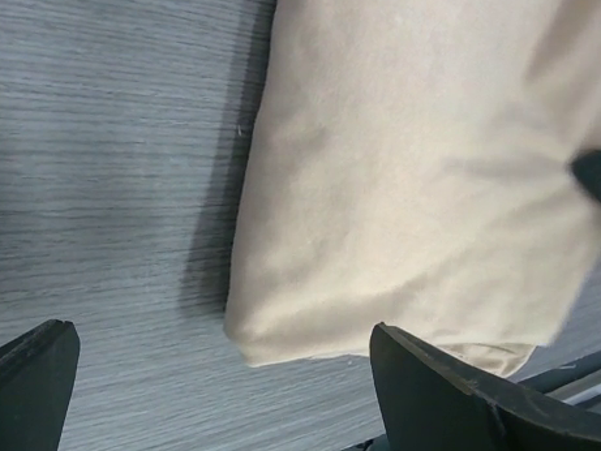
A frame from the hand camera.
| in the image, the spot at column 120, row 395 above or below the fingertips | below |
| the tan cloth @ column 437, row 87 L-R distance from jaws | right 0.09 metres |
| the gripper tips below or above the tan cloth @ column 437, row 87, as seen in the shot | below |
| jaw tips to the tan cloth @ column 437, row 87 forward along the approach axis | 0.11 metres |
